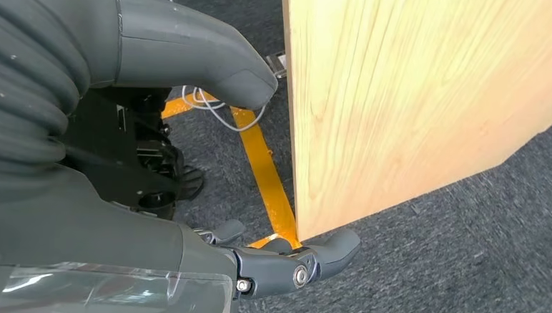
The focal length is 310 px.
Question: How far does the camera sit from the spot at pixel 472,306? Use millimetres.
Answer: I'd say 629 millimetres.

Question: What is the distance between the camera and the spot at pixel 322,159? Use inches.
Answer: About 16.0 inches from the camera.

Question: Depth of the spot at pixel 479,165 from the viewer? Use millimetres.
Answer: The depth is 712 millimetres.

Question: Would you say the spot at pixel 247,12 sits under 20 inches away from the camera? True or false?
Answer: False.

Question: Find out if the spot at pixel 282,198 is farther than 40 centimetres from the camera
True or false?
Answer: True.

